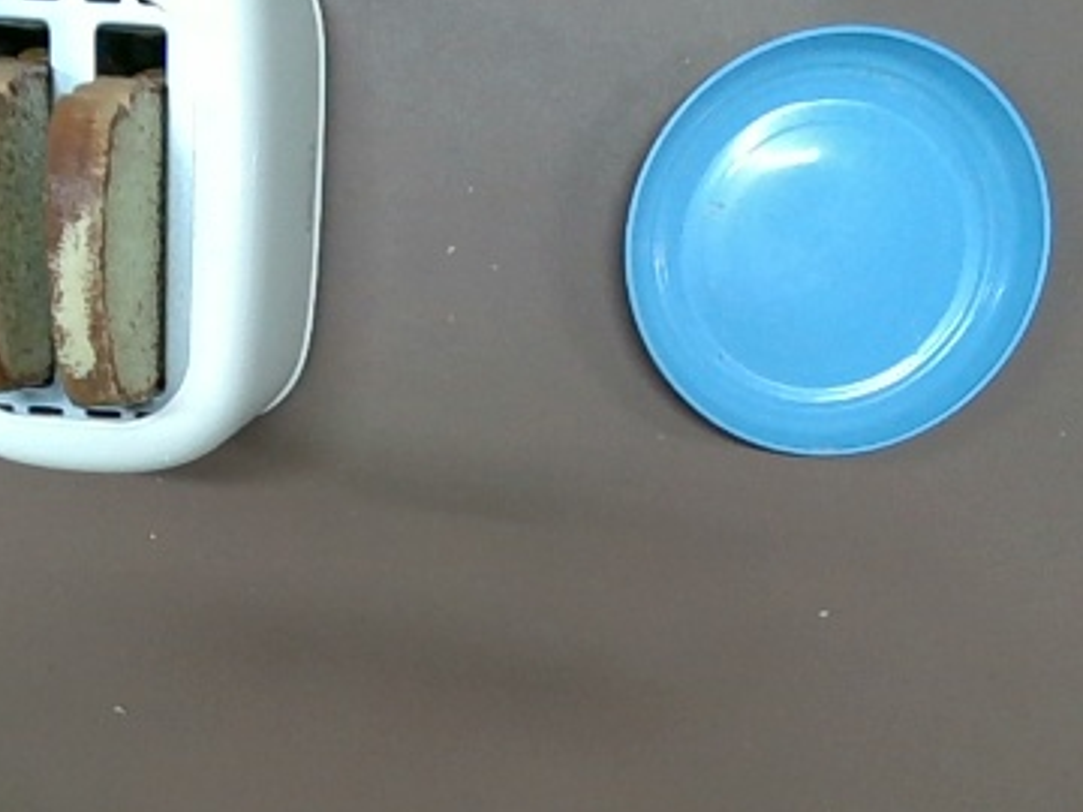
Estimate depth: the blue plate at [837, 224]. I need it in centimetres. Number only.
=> 56
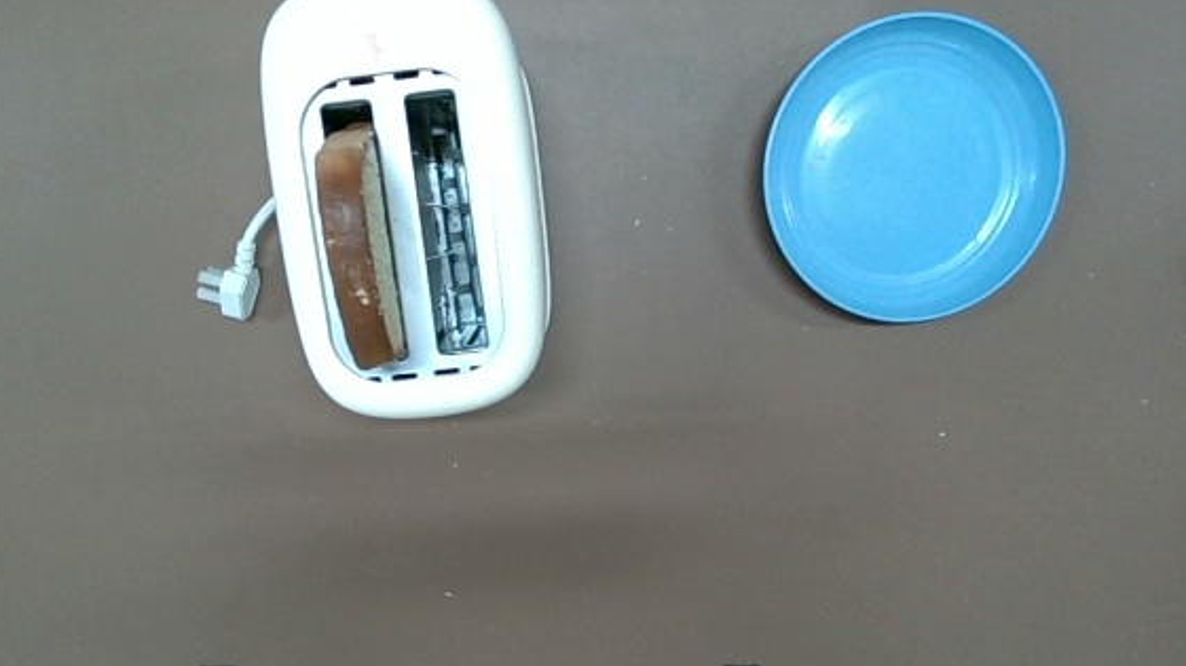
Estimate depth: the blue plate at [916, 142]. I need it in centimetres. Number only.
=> 55
